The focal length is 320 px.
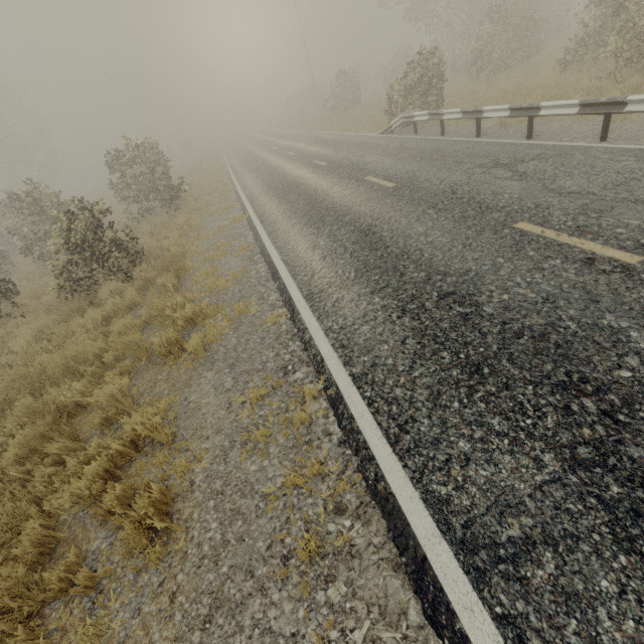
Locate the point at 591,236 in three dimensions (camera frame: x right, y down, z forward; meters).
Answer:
(3.60, -1.14, 4.30)

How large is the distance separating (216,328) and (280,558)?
13.4 ft

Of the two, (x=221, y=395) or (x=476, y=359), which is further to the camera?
(x=221, y=395)

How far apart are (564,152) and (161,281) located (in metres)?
9.80

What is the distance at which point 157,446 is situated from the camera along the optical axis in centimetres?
410

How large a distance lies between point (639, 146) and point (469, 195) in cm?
332

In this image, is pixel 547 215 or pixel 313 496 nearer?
pixel 313 496

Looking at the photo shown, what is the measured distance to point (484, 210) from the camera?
5809 mm

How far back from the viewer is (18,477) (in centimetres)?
436

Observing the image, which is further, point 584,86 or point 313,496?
point 584,86

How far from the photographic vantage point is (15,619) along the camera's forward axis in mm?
2932

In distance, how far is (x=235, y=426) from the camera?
3963mm

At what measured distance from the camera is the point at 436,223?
600 centimetres

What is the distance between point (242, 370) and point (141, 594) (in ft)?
8.54

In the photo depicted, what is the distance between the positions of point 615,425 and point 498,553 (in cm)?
135

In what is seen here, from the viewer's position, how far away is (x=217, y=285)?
712cm

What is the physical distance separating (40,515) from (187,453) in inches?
69.6

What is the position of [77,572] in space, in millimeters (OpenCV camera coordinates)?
(-2164, 2217, 2855)

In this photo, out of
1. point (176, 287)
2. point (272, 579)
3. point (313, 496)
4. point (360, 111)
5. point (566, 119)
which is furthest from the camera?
point (360, 111)

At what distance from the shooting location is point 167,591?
274 cm

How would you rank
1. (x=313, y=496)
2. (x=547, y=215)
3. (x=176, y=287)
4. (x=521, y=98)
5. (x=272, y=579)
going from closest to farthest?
(x=272, y=579) < (x=313, y=496) < (x=547, y=215) < (x=176, y=287) < (x=521, y=98)

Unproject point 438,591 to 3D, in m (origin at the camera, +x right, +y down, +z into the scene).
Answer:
(0.77, 1.78, 2.12)

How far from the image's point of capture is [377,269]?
5.43m
